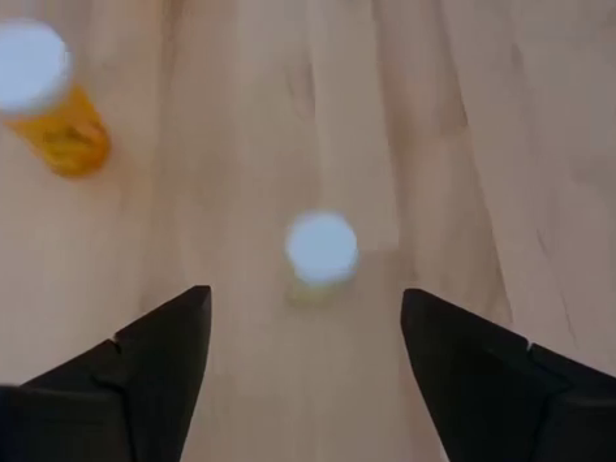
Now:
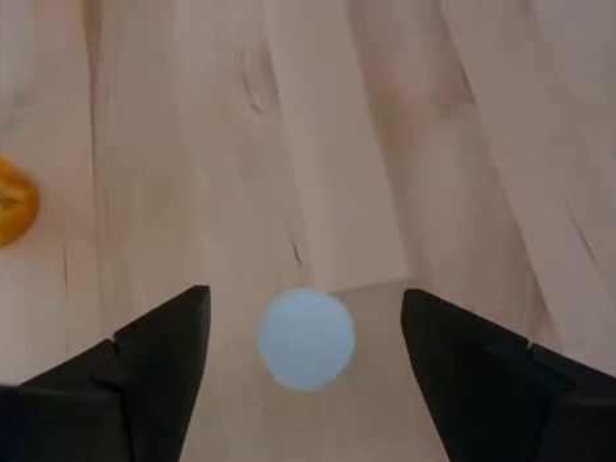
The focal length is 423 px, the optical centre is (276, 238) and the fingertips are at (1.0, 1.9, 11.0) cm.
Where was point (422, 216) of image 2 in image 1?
[415, 205]
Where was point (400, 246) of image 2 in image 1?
[395, 225]
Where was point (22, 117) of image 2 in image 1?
[106, 82]
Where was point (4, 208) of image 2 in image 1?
[87, 147]
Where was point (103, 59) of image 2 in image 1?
[176, 48]
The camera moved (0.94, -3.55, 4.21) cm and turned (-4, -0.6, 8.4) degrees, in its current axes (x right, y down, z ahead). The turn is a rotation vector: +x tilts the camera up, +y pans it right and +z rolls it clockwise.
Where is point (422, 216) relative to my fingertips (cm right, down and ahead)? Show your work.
Same point in image 1: (415, 205)
Lens distortion: small
Corrected for the turn = (415, 205) rotated by (4, 0.6, -8.4) degrees = (413, 154)
Shift in y = 154 - 216 = -62 px
Pixels from centre = 154 - 238 = -84 px
Depth = (focal length × move down - pixels from centre × move ahead) / shift = (423 × (-3.55) - (-84) × 4.21) / (-62) = (-1501.65 - (-353.64)) / (-62) = -1148.01 / (-62) = 18.5 cm
Right of the camera = (x - centre x) × depth / focal length = (422 - 276) × 18.5 / 423 = 6.4 cm
Down from the camera = (y - centre y) × depth / focal length = (216 - 238) × 18.5 / 423 = -1.0 cm
From the fingertips = (right, down, depth) - fingertips = (6.4, -1.0, 18.5) - (1.0, 1.9, 11.0) = (5.4, -2.9, 7.5) cm
Between the fingers? no
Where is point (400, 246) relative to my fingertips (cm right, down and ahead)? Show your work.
Same point in image 1: (395, 225)
Lens distortion: small
Corrected for the turn = (395, 225) rotated by (4, 0.6, -8.4) degrees = (395, 178)
Shift in y = 178 - 246 = -68 px
Pixels from centre = 178 - 238 = -60 px
Depth = (focal length × move down - pixels from centre × move ahead) / shift = (423 × (-3.55) - (-60) × 4.21) / (-68) = (-1501.65 - (-252.6)) / (-68) = -1249.05 / (-68) = 18.4 cm
Right of the camera = (x - centre x) × depth / focal length = (400 - 276) × 18.4 / 423 = 5.4 cm
Down from the camera = (y - centre y) × depth / focal length = (246 - 238) × 18.4 / 423 = 0.3 cm
From the fingertips = (right, down, depth) - fingertips = (5.4, 0.3, 18.4) - (1.0, 1.9, 11.0) = (4.4, -1.6, 7.4) cm
Between the fingers? no
